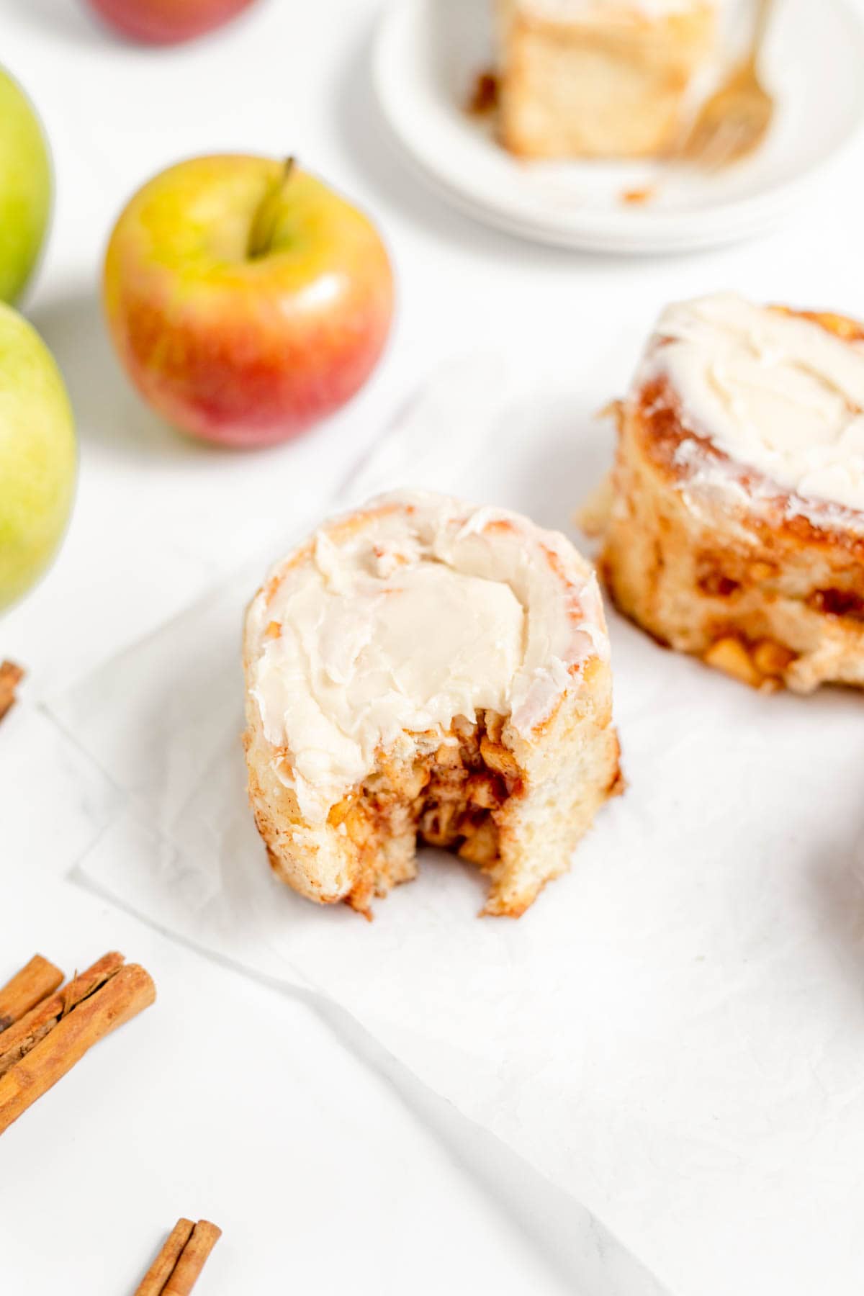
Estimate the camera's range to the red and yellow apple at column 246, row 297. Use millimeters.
480 millimetres.
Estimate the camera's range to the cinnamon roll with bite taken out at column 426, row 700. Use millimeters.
417 millimetres.
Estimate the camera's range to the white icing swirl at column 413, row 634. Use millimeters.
424 millimetres.
